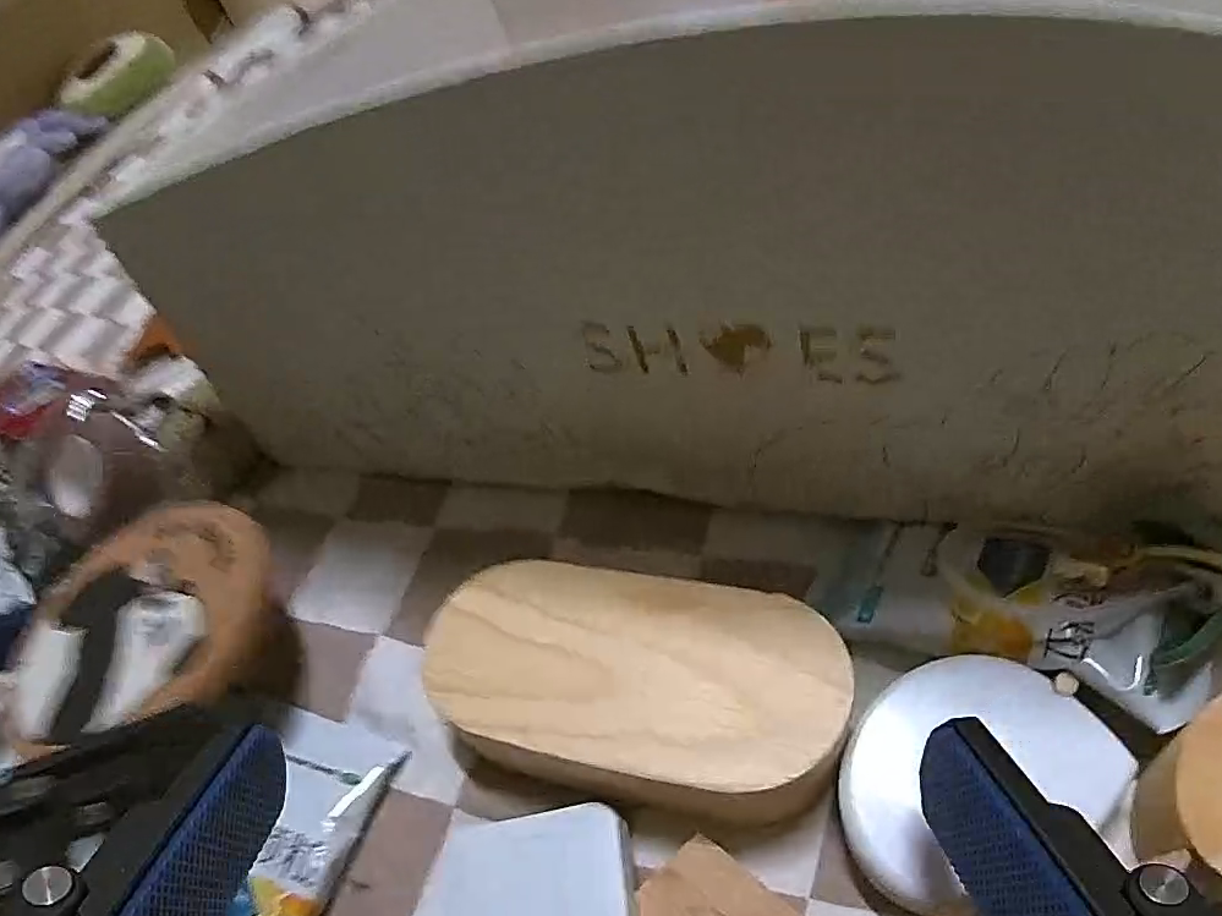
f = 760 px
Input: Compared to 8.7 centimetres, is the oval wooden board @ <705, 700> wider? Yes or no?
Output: no
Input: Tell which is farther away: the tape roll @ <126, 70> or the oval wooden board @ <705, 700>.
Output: The farther one is the tape roll.
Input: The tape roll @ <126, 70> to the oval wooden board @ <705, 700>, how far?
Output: Just about 98.6 centimetres.
